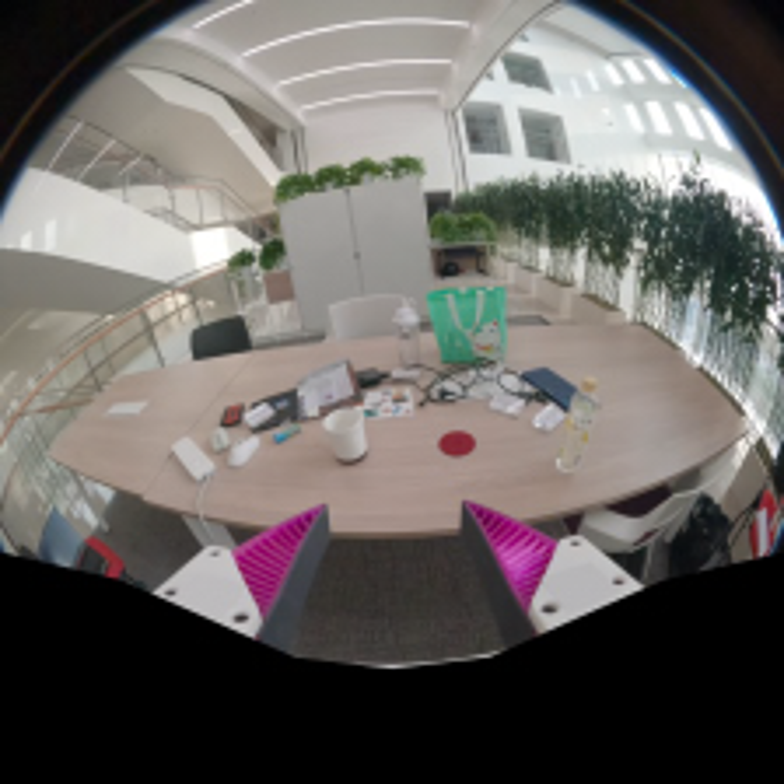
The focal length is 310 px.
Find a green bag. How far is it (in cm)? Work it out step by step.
Pixel: (467, 327)
Opposite edges: (467, 288), (467, 362)
Size in the image = 362 - 288 = 74 px
Real size: about 25.4 cm
Depth = focal length * real size / size in the image = 310 * 25.4 / 74 = 106.4 cm
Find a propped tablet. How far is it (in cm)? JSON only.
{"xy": [327, 390], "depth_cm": 98.8}
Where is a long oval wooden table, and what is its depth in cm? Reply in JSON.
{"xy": [421, 474], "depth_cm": 66.0}
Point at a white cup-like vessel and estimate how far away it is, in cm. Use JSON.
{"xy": [348, 432], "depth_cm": 66.2}
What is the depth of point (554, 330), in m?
1.259
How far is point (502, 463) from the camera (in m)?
0.649
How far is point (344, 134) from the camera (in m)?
5.869
